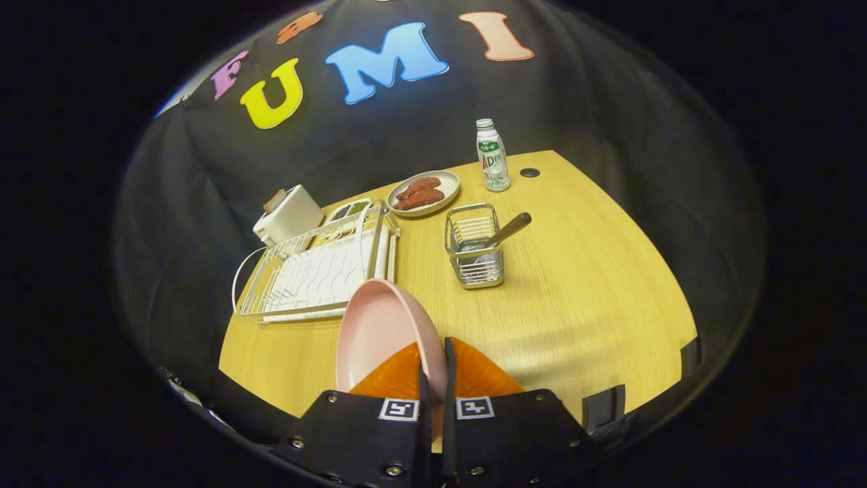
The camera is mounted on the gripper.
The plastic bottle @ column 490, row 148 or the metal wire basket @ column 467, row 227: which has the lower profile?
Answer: the metal wire basket
